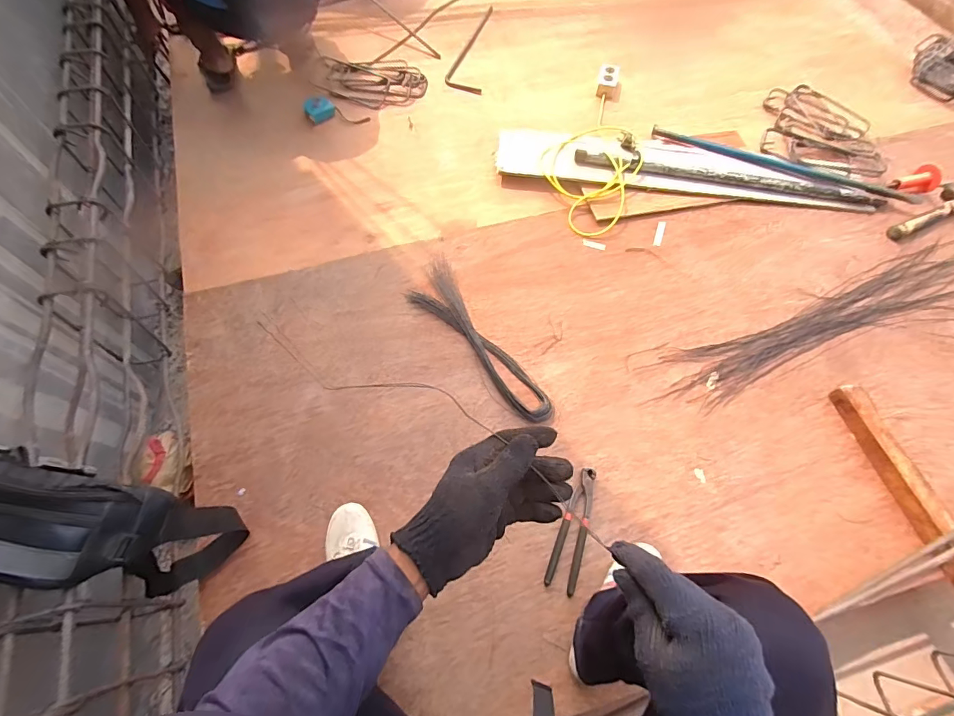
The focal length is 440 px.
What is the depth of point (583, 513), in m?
0.79
